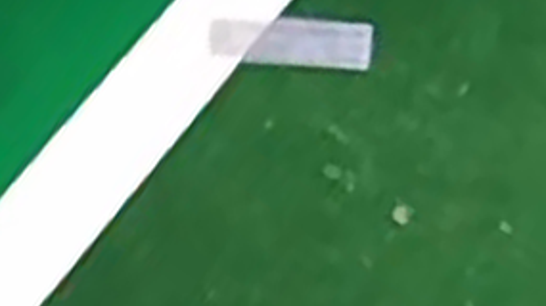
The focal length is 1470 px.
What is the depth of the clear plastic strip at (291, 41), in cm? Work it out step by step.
Opposite edges: (209, 35), (373, 46)
Physical span ≈ 6.8 cm
Apparent span = sqrt((373 - 209)^2 + (46 - 35)^2) = 164 px
Distance = focal length * physical span / apparent span = 1470 * 6.8 / 164 = 61.0 cm
